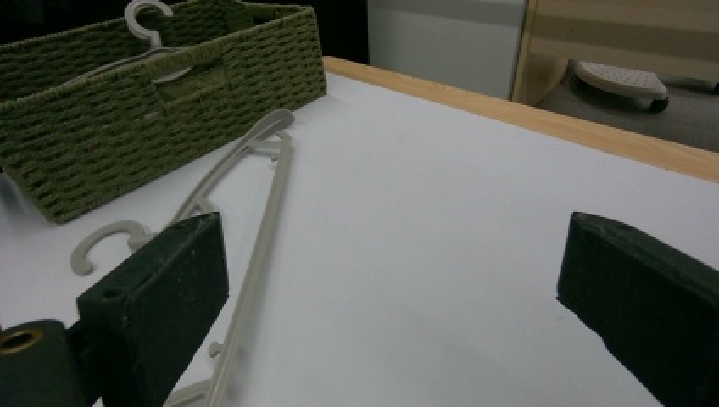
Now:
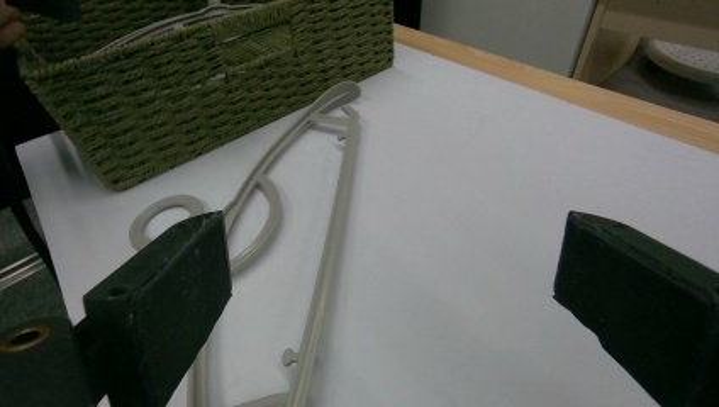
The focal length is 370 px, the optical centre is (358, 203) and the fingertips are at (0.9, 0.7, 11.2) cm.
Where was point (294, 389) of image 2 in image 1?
[216, 375]
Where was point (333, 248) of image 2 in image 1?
[260, 253]
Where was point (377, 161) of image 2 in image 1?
[307, 177]
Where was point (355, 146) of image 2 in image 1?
[287, 165]
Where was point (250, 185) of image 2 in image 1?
[189, 207]
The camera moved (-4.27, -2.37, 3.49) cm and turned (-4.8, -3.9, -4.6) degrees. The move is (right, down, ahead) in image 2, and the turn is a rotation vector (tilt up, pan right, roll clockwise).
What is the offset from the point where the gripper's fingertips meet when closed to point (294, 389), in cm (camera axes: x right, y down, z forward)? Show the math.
Same point in image 1: (216, 375)
Lens distortion: small
With the camera's turn undone = (216, 375) rotated by (4.8, 3.9, 4.6) degrees = (237, 325)
Shift in y = 325 - 389 = -64 px
Pixels from centre = 325 - 203 = 122 px
Depth = (focal length * move down - pixels from centre * move ahead) / shift = (370 * (-2.37) - 122 * 3.49) / (-64) = (-876.9 - 425.78) / (-64) = -1302.68 / (-64) = 20.4 cm
Right of the camera = (x - centre x) * depth / focal length = (294 - 358) * 20.4 / 370 = -3.5 cm
Down from the camera = (y - centre y) * depth / focal length = (389 - 203) * 20.4 / 370 = 10.3 cm
From the fingertips = (right, down, depth) - fingertips = (-3.5, 10.3, 20.4) - (0.9, 0.7, 11.2) = (-4.4, 9.6, 9.2) cm
Between the fingers? no
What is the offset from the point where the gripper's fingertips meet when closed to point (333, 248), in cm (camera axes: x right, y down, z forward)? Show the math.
Same point in image 1: (260, 253)
Lens distortion: small
With the camera's turn undone = (260, 253) rotated by (4.8, 3.9, 4.6) degrees = (285, 214)
Shift in x = 285 - 333 = -48 px
Pixels from centre = 285 - 358 = -73 px
Depth = (focal length * move right - pixels from centre * move ahead) / shift = (370 * (-4.27) - (-73) * 3.49) / (-48) = (-1579.9 - (-254.77)) / (-48) = -1325.13 / (-48) = 27.6 cm
Right of the camera = (x - centre x) * depth / focal length = (333 - 358) * 27.6 / 370 = -1.9 cm
Down from the camera = (y - centre y) * depth / focal length = (248 - 203) * 27.6 / 370 = 3.4 cm
From the fingertips = (right, down, depth) - fingertips = (-1.9, 3.4, 27.6) - (0.9, 0.7, 11.2) = (-2.8, 2.7, 16.4) cm
Between the fingers? no
